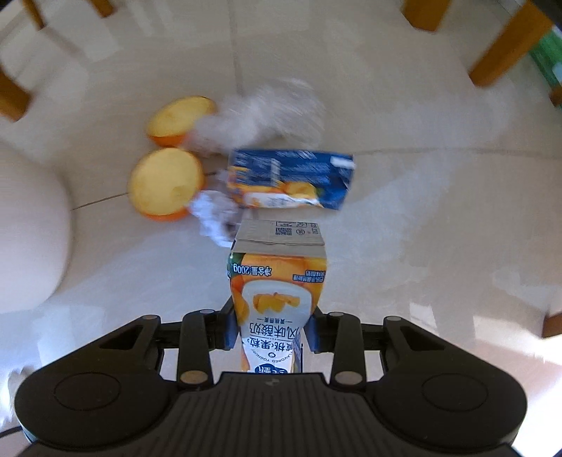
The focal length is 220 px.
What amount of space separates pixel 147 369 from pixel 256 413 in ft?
0.127

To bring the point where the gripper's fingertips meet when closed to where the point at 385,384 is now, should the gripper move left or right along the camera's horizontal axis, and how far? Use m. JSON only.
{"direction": "right", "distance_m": 0.031}

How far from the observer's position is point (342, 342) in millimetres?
73

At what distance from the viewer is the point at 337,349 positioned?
0.068 m

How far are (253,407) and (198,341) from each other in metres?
0.038

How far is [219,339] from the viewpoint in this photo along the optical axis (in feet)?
0.320

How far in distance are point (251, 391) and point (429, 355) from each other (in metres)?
0.063

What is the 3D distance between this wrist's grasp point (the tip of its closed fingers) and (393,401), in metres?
0.095

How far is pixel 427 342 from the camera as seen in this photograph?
6.7 cm

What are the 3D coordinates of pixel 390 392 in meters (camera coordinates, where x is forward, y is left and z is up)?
(0.043, -0.032, -0.046)

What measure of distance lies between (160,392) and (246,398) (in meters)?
0.025

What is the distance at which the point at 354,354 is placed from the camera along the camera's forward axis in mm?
64

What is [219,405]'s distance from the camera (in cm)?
4.1

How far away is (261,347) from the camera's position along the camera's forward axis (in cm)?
10.8

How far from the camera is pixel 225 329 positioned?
0.100 meters

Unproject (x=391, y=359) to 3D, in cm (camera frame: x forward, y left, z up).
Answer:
(6.4, -4.3, -4.9)

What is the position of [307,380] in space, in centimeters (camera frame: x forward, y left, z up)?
(5.3, -0.8, -4.4)

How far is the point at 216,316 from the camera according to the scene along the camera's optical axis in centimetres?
10.1

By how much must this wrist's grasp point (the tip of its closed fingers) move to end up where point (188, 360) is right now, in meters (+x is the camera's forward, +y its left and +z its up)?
(-0.071, 0.032, -0.007)

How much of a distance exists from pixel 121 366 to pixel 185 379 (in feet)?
0.081
